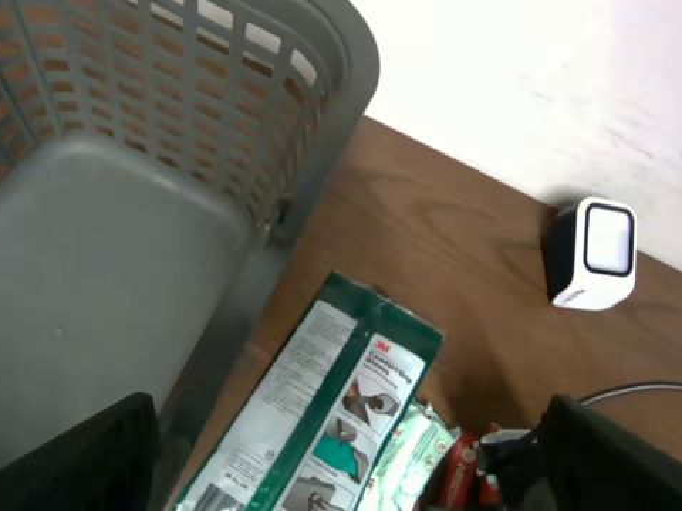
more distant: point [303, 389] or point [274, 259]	point [303, 389]
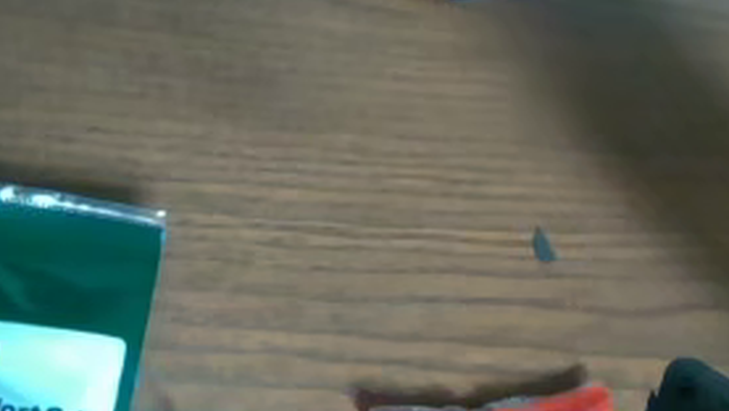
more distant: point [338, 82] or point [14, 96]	point [338, 82]
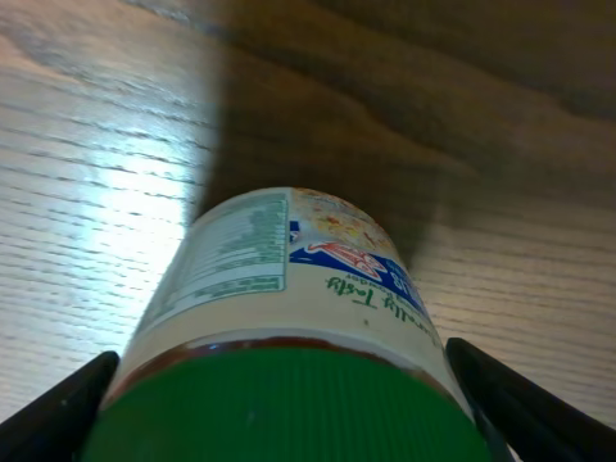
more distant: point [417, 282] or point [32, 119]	point [417, 282]
